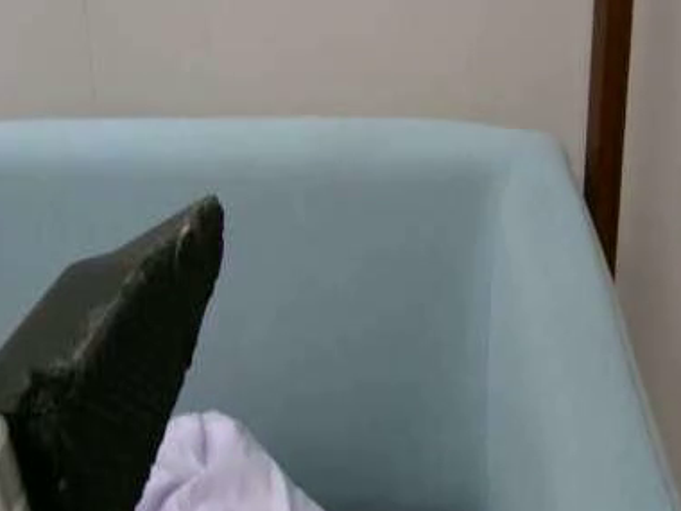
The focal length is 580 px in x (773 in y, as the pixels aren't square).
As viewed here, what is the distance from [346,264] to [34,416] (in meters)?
0.675

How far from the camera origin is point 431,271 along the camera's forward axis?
73.6 centimetres

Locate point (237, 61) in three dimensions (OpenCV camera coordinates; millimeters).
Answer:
(-148, -213, 865)

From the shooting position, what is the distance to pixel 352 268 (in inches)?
29.55

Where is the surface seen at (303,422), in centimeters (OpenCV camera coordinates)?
(-4.6, 16.3, 78.4)

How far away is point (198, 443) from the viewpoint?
651mm

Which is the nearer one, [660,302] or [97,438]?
[97,438]

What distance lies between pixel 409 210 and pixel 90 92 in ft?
1.666

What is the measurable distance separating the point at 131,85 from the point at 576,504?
0.754 meters

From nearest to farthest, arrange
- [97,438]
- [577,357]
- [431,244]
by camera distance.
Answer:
[97,438] < [577,357] < [431,244]

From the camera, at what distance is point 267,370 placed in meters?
0.782

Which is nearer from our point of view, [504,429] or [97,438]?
[97,438]

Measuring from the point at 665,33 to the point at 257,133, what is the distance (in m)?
0.563

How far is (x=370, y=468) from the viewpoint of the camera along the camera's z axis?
2.558 ft

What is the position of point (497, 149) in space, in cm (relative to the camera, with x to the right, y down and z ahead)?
(20.4, -10.3, 73.4)

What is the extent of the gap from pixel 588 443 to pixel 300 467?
1.470 ft

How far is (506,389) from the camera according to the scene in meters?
0.628

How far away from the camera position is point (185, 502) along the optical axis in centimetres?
55.4

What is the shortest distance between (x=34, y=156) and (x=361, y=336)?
459 mm

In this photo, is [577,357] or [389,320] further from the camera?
[389,320]

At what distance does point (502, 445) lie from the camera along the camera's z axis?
0.647 meters

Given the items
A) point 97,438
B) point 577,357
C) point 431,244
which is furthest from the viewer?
point 431,244

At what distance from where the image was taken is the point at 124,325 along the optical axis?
3.57 inches
